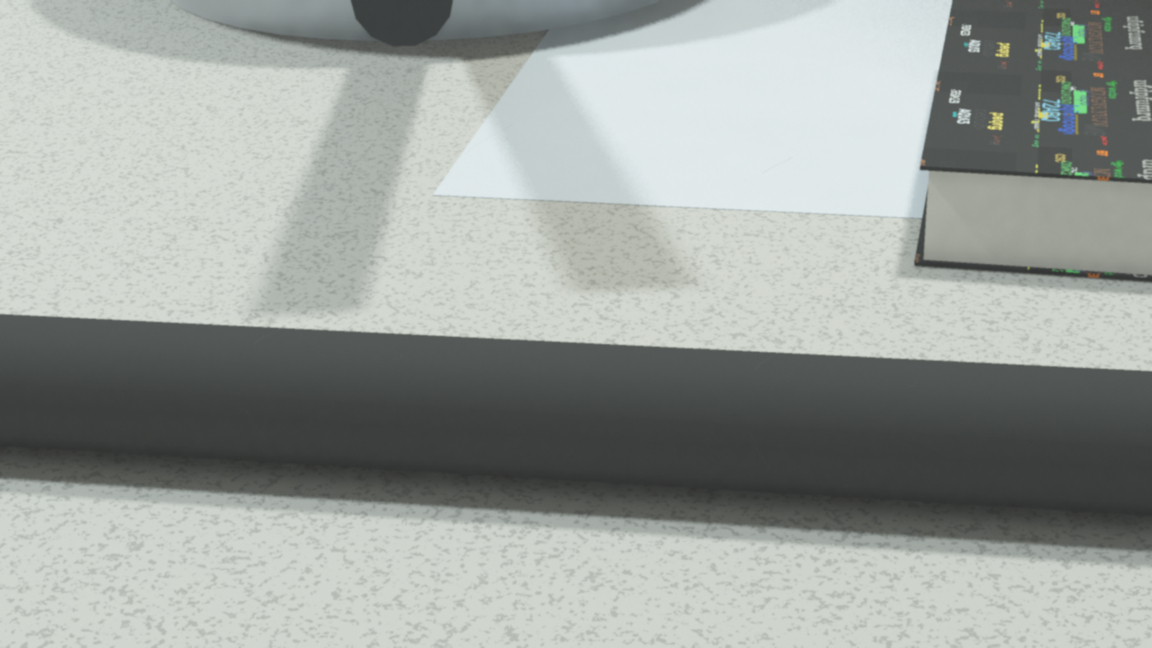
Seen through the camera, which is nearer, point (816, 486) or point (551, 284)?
point (816, 486)

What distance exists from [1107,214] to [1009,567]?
5.02 inches

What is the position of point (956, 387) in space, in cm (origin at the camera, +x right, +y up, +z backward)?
(6.4, -1.1, -32.3)

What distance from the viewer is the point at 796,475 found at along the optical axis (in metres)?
0.328

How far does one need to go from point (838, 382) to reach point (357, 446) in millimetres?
85

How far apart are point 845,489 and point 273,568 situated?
0.321 ft

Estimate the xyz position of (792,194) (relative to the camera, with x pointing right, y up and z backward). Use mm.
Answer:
(53, 32, -474)

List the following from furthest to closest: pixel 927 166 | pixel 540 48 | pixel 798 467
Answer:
pixel 540 48, pixel 927 166, pixel 798 467

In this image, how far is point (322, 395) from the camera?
1.105 feet

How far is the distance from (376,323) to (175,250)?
67 mm

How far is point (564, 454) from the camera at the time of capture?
0.333 m

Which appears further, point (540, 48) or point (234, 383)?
point (540, 48)

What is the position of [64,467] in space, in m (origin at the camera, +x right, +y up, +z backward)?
(-0.094, -0.026, -0.355)

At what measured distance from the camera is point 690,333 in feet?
1.320

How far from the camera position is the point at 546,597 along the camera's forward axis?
0.312 meters

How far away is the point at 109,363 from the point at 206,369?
18 millimetres

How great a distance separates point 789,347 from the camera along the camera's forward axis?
0.395 metres

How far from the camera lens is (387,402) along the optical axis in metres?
0.335

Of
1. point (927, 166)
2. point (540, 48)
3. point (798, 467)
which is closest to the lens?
point (798, 467)

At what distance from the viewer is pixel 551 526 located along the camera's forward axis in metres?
0.332

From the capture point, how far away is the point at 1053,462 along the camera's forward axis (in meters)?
0.319
